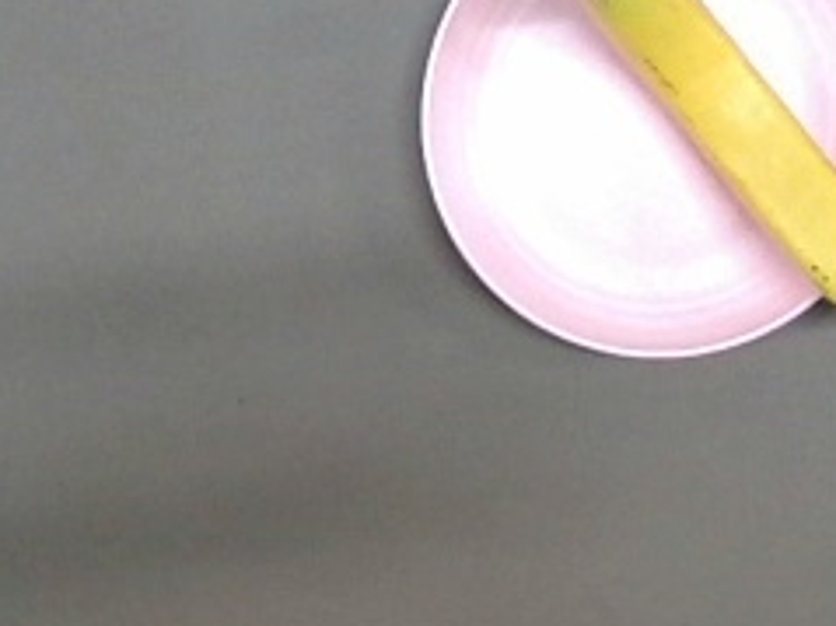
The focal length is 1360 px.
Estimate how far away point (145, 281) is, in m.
0.594
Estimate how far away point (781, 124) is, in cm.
51.7
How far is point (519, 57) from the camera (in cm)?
55.9
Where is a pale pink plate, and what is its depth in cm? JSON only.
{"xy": [575, 197], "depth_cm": 57.1}
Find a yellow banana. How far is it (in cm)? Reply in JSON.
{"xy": [736, 124], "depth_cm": 51.6}
